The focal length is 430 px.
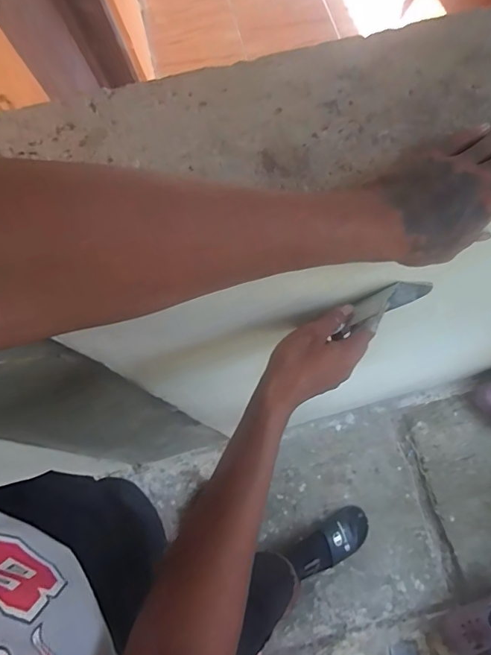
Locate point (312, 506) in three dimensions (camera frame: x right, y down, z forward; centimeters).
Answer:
(20.6, 52.7, 126.3)

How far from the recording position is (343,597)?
3.847 feet

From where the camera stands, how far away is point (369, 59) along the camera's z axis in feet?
1.349

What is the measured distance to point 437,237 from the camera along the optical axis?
31.0 cm

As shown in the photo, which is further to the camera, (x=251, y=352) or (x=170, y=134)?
(x=251, y=352)

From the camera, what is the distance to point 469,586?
44.54 inches

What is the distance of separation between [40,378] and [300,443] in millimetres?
932

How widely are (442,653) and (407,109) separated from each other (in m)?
1.322

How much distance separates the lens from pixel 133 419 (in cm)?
85.9

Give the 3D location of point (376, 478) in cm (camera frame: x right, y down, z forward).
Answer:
(39.9, 45.2, 125.6)

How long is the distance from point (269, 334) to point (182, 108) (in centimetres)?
25.0

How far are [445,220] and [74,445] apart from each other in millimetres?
822

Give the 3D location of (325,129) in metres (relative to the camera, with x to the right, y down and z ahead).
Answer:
(0.076, -0.182, 0.386)

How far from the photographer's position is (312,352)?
0.408 metres

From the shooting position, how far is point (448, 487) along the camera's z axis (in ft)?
3.973

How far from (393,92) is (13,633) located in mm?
493

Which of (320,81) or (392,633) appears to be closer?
(320,81)

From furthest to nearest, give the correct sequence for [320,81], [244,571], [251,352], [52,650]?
[251,352]
[320,81]
[244,571]
[52,650]

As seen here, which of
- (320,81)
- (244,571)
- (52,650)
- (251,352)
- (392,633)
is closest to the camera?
(52,650)

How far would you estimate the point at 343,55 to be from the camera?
41.4cm

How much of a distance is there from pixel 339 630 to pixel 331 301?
1.105 meters

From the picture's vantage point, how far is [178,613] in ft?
1.083

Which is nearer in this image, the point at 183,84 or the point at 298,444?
the point at 183,84
